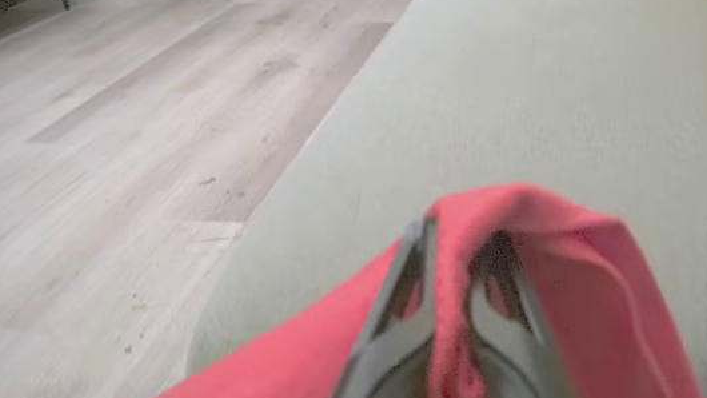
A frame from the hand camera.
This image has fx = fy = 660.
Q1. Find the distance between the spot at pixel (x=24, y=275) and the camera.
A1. 121.2 cm

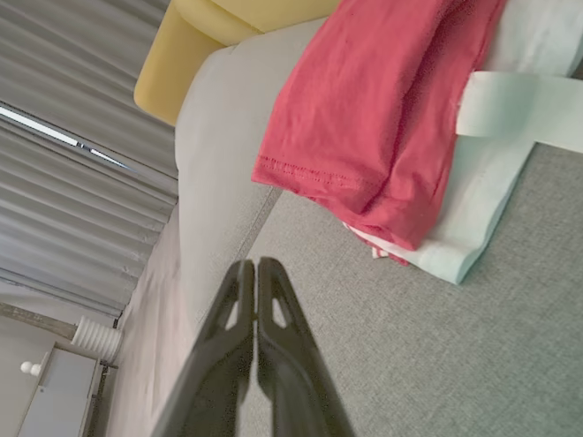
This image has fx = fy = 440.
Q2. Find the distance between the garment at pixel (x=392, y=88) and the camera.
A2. 20.4 cm

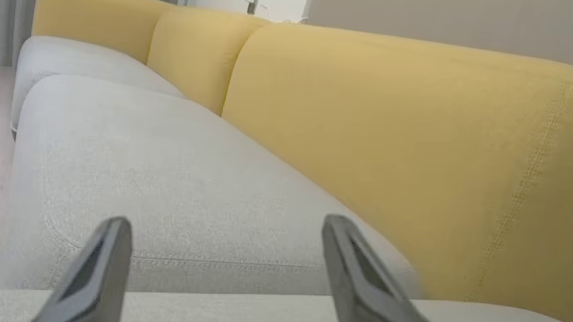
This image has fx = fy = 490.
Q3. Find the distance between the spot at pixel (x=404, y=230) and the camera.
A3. 85.1 cm

